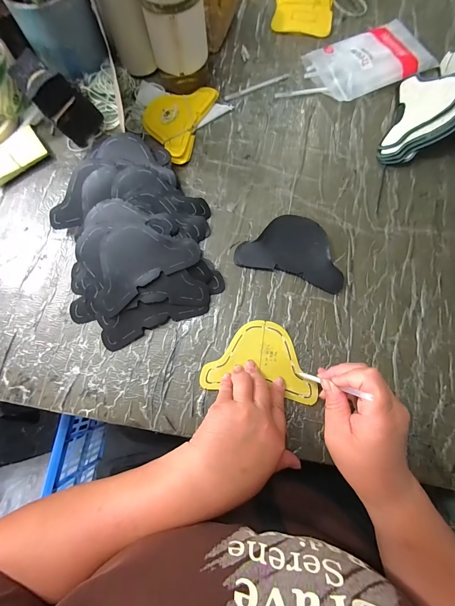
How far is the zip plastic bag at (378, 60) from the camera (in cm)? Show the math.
Edge pixels: (313, 82), (419, 41)
Physical size: about 17.7 cm
Apparent size = sqrt((419 - 313)^2 + (82 - 41)^2) = 114 px
Focal length: about 290 px
Depth = focal length * physical size / apparent size = 290 * 17.7 / 114 = 45.0 cm
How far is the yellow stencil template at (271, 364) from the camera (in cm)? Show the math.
Edge pixels: (200, 372), (318, 390)
Physical size: about 14.5 cm
Apparent size = sqrt((318 - 200)^2 + (390 - 372)^2) = 119 px
Depth = focal length * physical size / apparent size = 290 * 14.5 / 119 = 35.3 cm
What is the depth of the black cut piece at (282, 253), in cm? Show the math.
Edge pixels: (235, 248), (343, 281)
Physical size: about 14.9 cm
Apparent size = sqrt((343 - 235)^2 + (281 - 248)^2) = 113 px
Depth = focal length * physical size / apparent size = 290 * 14.9 / 113 = 38.2 cm
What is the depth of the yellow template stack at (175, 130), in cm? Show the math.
Edge pixels: (209, 87), (174, 164)
Physical size: about 13.0 cm
Apparent size = sqrt((209 - 174)^2 + (164 - 87)^2) = 85 px
Depth = focal length * physical size / apparent size = 290 * 13.0 / 85 = 44.4 cm
